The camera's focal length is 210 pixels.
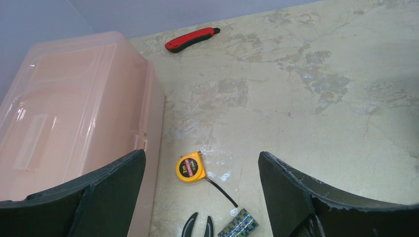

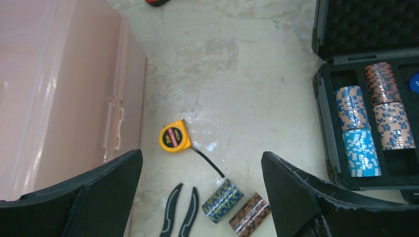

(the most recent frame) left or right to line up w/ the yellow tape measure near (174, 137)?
The yellow tape measure near (174, 137)? left.

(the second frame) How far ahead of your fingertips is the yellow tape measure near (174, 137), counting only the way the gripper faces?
Around 16.4 cm to go.

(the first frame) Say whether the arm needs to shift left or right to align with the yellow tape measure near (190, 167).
Left for the yellow tape measure near (190, 167).

